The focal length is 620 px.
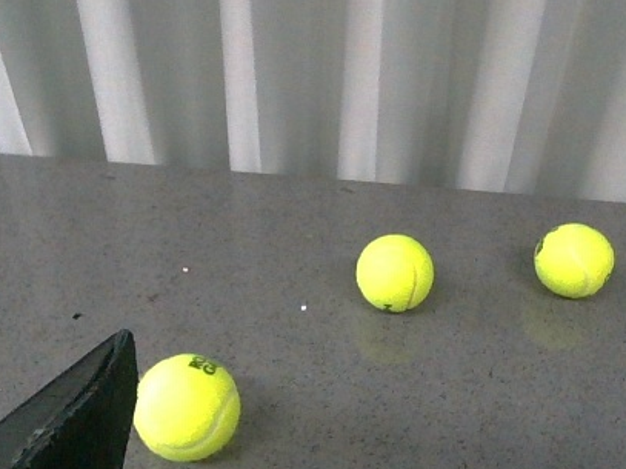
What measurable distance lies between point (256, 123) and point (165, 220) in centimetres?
16.0

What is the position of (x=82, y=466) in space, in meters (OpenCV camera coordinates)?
(-0.031, 0.031, 0.082)

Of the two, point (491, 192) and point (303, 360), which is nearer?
point (303, 360)

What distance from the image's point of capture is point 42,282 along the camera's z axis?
1.844 ft

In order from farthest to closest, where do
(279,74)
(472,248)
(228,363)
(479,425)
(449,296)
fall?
(279,74) → (472,248) → (449,296) → (228,363) → (479,425)

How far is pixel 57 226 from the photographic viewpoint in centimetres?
64.6

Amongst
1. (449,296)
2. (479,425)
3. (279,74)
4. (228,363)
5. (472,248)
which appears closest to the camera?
(479,425)

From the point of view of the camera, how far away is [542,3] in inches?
24.28

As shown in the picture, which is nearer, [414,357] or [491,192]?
[414,357]

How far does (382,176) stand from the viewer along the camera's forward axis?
0.753 m

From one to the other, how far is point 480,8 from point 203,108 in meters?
0.340

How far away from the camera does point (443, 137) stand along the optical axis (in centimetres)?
73.8

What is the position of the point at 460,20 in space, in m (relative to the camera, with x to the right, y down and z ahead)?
(0.160, -0.232, 0.658)

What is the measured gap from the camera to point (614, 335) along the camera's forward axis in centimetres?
52.5

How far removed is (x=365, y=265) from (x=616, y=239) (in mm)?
320

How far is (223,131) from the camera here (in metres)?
0.761

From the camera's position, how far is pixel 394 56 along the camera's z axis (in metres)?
0.663

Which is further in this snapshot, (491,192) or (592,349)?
(491,192)

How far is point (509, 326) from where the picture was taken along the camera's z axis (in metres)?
0.530

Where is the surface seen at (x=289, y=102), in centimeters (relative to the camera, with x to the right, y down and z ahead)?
(-2.7, -15.7, 72.6)

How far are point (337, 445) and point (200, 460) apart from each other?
92mm

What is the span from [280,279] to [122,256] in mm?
159

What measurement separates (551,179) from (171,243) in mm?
460
